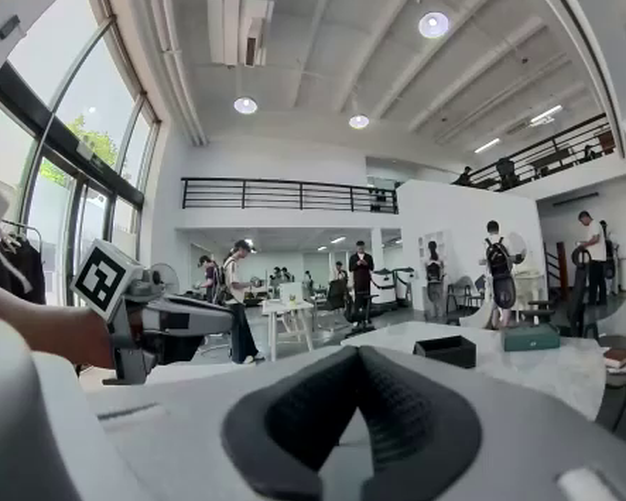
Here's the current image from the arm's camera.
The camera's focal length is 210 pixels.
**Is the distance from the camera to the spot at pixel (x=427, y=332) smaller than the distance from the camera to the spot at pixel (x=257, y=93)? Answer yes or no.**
Yes

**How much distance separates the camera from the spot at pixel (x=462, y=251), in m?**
3.78

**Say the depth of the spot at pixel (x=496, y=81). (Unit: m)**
3.41

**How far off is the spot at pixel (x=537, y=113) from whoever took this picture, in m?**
3.55

